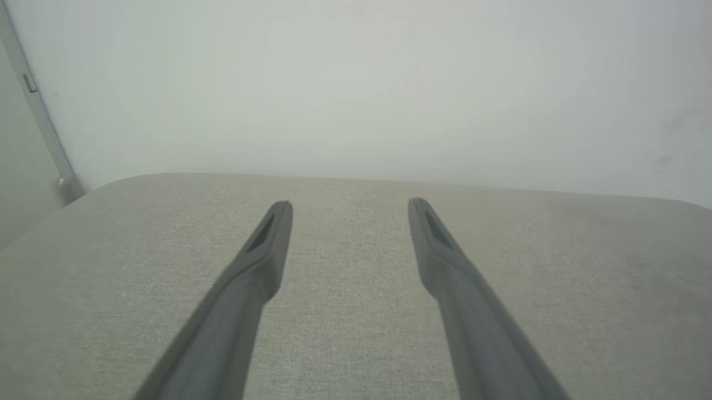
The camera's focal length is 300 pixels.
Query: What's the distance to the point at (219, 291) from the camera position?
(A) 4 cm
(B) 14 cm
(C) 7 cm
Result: (C)
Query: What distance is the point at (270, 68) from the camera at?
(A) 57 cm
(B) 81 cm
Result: (A)
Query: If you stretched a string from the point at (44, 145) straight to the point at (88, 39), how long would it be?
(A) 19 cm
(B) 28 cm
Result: (B)
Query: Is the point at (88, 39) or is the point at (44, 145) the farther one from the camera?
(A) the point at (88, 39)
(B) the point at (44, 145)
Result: (B)
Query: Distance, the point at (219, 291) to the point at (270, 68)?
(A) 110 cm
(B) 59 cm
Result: (B)
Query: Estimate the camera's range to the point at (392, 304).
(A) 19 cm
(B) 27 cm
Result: (B)
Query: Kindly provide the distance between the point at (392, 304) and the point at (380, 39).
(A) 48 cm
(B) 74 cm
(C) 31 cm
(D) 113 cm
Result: (A)
